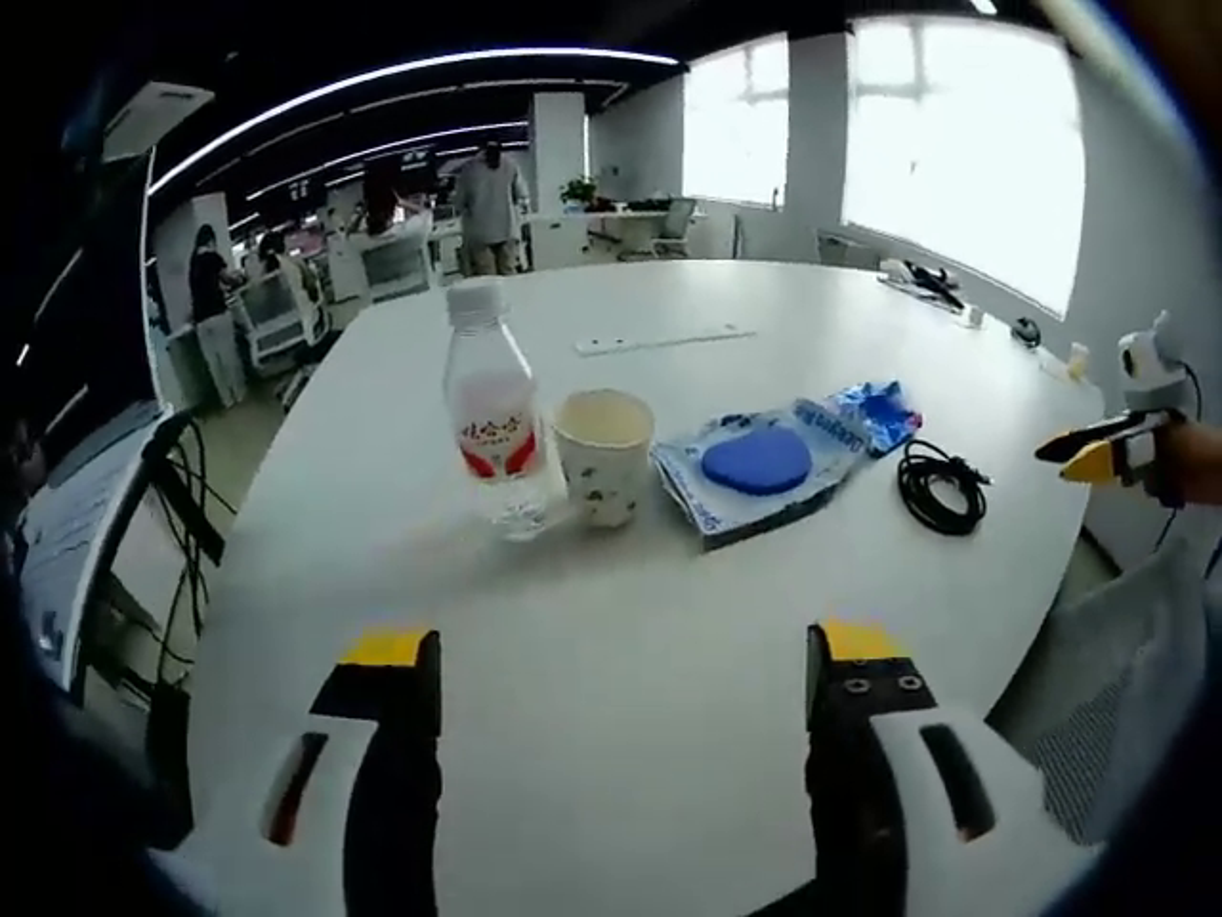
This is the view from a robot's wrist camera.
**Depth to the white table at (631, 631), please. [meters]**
That's 0.23 m.

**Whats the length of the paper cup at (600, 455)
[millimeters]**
It's 98 mm long.

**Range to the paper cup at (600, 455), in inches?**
10 in from the camera.

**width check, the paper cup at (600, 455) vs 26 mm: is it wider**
Yes

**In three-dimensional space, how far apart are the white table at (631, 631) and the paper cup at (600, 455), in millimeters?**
Roughly 109 mm.

